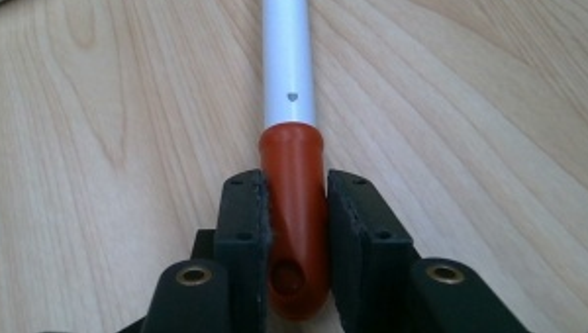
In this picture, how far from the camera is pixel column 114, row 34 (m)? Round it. Looking through the camera, pixel column 114, row 34 is about 0.14 m away.
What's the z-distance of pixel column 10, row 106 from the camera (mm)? The distance from the camera to pixel column 10, row 106 is 125 mm.
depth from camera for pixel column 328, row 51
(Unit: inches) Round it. In camera coordinates, pixel column 328, row 51 has a depth of 6 in.
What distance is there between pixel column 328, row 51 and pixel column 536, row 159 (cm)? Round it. Pixel column 328, row 51 and pixel column 536, row 159 sit about 7 cm from each other.
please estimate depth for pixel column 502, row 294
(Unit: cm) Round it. The range from the camera to pixel column 502, row 294 is 11 cm.
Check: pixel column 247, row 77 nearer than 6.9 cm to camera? nope
